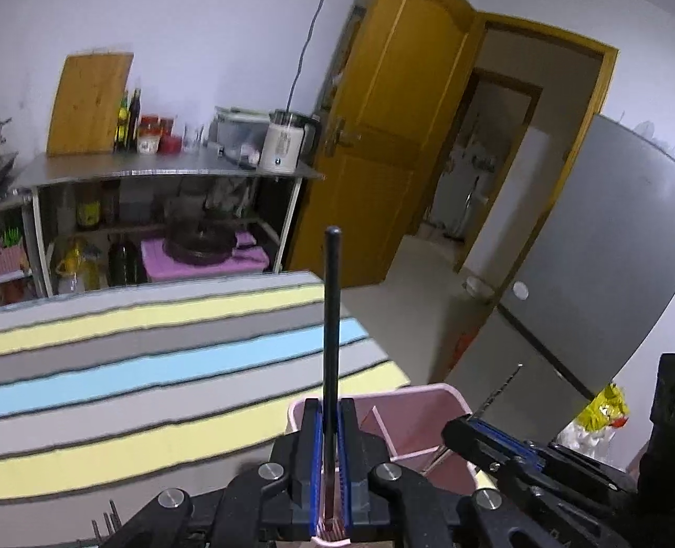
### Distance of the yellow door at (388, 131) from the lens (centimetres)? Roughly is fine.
I'd estimate 149 centimetres.

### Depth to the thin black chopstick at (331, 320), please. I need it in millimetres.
About 94 millimetres.

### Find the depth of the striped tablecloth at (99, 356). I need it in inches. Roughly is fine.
Approximately 12 inches.

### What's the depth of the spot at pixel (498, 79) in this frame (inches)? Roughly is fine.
Its depth is about 93 inches.

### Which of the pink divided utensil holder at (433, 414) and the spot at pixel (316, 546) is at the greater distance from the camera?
That would be the pink divided utensil holder at (433, 414).

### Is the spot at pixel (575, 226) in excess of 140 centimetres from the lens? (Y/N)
N

